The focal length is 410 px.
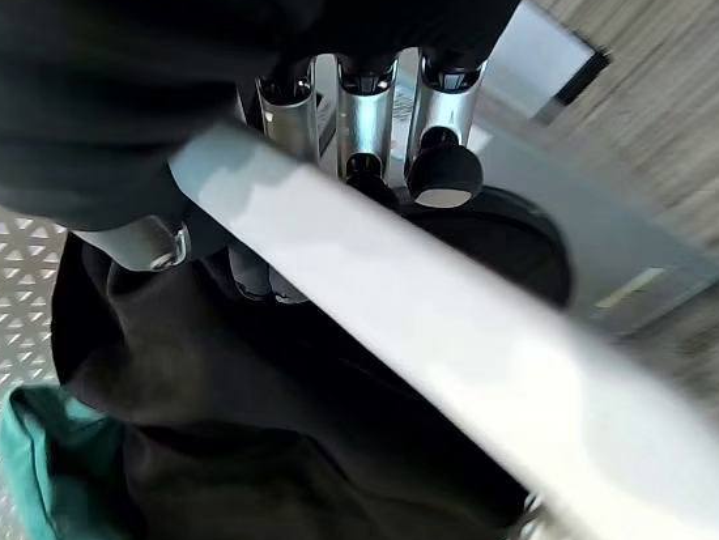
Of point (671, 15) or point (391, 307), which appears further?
point (671, 15)

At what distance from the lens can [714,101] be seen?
754 millimetres

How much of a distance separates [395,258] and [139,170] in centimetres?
4.8

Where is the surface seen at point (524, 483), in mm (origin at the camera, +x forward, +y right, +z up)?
(66, 25, -32)

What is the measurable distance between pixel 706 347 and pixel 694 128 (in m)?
0.376

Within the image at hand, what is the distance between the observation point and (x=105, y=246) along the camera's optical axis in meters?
0.089

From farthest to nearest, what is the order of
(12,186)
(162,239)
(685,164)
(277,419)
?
(685,164) > (277,419) > (162,239) > (12,186)

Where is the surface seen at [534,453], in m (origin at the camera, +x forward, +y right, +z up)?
(0.061, 0.024, -0.026)

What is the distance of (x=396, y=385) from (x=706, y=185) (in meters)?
0.834

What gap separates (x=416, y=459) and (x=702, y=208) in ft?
2.649

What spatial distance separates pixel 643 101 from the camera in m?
0.862

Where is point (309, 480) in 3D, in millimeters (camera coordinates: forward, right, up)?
(164, -20, -84)

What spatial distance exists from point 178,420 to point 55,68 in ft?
0.438

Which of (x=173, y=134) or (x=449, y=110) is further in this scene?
(x=449, y=110)

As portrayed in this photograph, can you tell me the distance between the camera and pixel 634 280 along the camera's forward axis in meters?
0.564

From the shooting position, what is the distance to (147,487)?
0.534 feet

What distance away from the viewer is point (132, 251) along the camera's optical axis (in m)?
0.091

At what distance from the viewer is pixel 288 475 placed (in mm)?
164

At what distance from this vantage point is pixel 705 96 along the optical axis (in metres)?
0.768

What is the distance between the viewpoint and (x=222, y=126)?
84mm

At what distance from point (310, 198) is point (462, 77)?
0.060 meters

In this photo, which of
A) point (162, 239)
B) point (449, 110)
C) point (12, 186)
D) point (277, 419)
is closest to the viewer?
point (12, 186)

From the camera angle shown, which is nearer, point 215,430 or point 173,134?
point 173,134
